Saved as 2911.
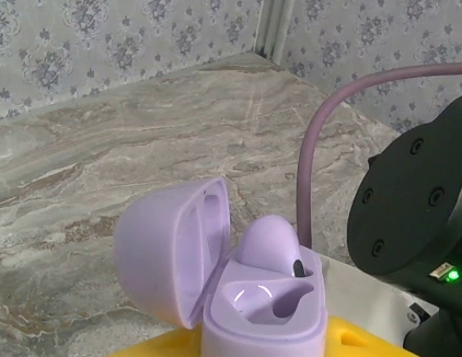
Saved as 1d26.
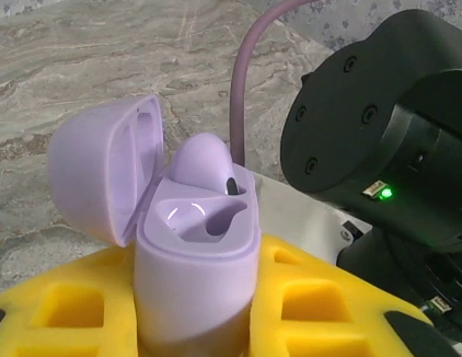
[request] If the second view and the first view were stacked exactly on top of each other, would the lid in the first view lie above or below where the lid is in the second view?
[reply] below
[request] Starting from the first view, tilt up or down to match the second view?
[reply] down
